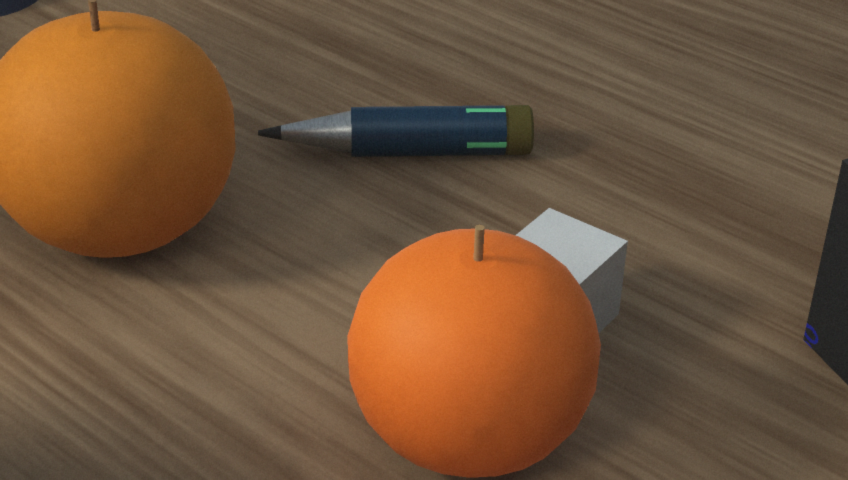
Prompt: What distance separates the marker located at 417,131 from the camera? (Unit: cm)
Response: 54.1 cm

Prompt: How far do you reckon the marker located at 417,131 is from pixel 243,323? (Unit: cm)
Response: 11.0 cm

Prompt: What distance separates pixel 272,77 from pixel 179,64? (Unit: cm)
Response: 13.3 cm

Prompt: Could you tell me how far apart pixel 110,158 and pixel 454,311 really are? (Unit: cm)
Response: 13.0 cm

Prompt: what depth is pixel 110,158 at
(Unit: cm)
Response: 45.1 cm

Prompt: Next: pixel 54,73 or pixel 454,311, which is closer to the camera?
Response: Pixel 454,311

